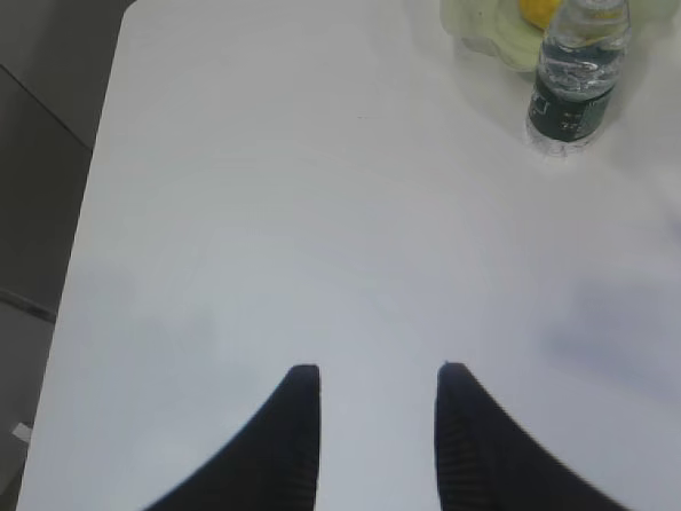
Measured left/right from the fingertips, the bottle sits 14.5 cm to the right.
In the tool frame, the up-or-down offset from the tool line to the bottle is 7.1 cm up.
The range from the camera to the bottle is 38.7 cm.
